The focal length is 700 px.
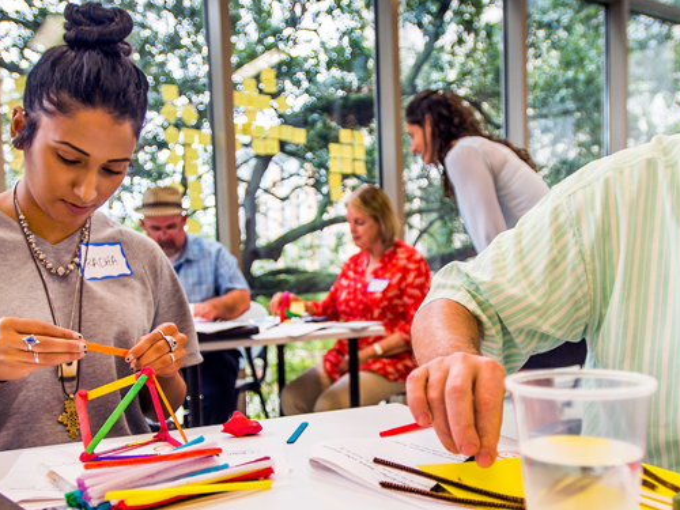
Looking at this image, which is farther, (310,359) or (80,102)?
(310,359)

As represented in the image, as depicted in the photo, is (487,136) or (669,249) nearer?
(669,249)

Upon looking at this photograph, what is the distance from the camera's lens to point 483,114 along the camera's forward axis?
16.9 feet

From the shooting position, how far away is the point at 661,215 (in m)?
1.22

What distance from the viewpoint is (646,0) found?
19.4 feet

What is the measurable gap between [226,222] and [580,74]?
10.9 feet

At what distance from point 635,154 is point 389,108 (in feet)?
11.3

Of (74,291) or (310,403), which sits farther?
(310,403)

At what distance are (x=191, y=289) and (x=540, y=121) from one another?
10.1 feet

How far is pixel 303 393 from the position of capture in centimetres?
376

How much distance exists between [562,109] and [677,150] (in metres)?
4.57

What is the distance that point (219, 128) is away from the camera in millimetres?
4090

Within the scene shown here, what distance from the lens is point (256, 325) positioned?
325 cm

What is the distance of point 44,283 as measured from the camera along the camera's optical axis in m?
1.52

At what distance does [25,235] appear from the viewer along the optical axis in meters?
1.54

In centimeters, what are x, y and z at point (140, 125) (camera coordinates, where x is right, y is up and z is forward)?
(-45, 29, 163)

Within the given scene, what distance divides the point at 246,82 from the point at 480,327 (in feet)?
10.8

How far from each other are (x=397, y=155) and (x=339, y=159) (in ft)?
1.38

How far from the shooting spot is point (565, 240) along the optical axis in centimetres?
126

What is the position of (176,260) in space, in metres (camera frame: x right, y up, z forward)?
(-0.92, -0.03, 3.96)

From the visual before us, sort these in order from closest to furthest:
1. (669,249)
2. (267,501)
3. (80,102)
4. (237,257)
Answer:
(267,501) < (669,249) < (80,102) < (237,257)

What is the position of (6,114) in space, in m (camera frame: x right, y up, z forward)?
(-1.59, 0.66, 3.46)

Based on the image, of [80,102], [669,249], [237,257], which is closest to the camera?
[669,249]
